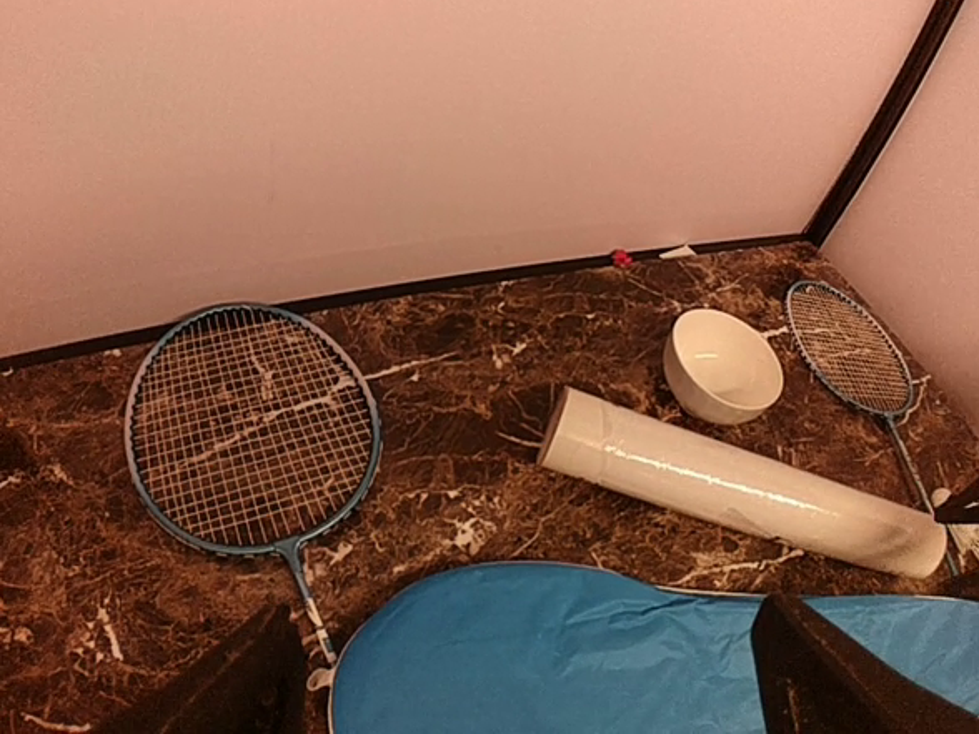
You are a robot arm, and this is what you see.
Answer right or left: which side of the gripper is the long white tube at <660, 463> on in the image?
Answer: right
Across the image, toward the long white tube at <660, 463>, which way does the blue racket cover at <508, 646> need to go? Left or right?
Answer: right
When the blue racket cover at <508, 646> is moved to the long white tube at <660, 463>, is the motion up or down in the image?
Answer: up
